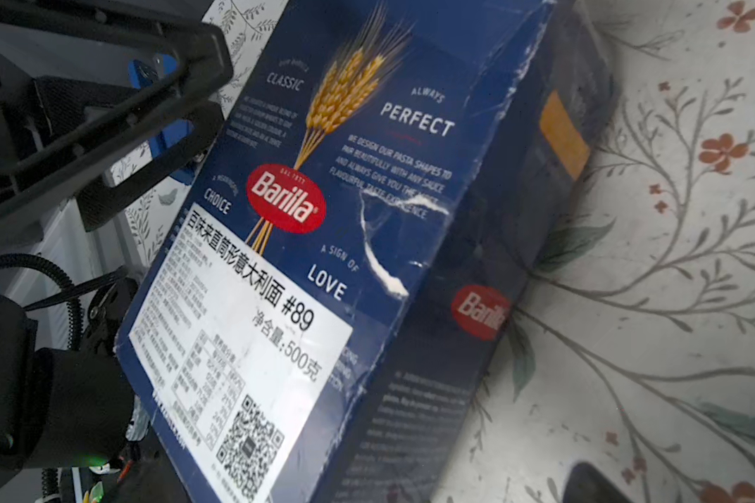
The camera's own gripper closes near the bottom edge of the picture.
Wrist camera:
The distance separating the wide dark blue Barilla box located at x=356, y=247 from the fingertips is seven centimetres.
